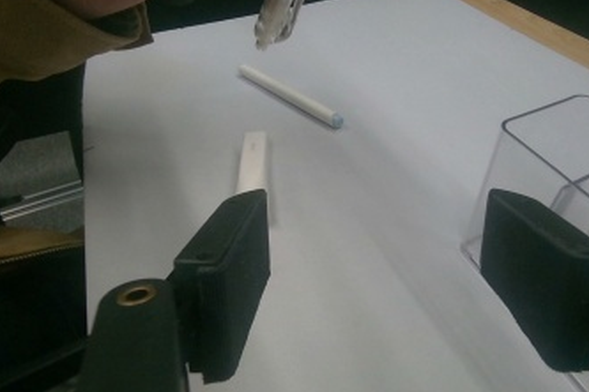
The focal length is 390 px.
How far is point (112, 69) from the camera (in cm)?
42.1
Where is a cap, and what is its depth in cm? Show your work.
Location: (253, 161)
Endpoints: (239, 163), (267, 163)
Apparent size = 267 - 239 = 28 px
Real size ~ 2.1 cm
Depth = focal length * real size / apparent size = 390 * 2.1 / 28 = 29.2 cm
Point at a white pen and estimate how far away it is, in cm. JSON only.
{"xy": [289, 94], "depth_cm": 37.1}
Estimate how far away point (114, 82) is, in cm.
40.4
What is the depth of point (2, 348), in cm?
23.9
